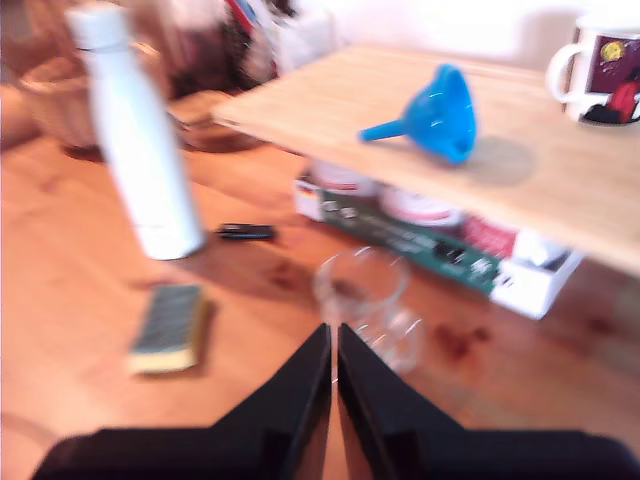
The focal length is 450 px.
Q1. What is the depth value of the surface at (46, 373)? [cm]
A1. 42.5 centimeters.

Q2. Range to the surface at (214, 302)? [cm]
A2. 48.2 centimeters.

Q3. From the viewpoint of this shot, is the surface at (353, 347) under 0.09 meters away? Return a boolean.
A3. False

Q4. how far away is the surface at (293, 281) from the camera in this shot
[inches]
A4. 19.6 inches.

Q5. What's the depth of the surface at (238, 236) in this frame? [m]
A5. 0.561 meters.

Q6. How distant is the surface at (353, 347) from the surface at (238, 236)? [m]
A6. 0.463 meters.

